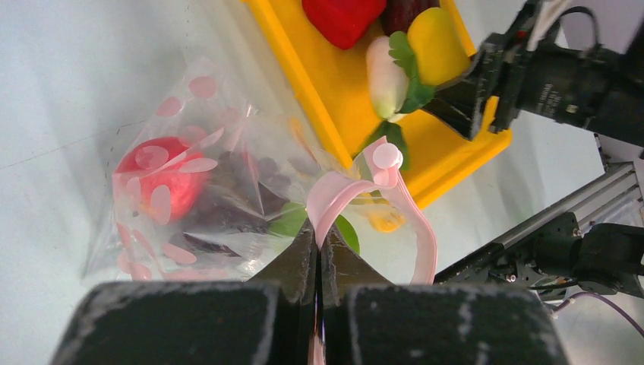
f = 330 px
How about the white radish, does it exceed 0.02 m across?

Yep

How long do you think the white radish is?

Approximately 0.095 m

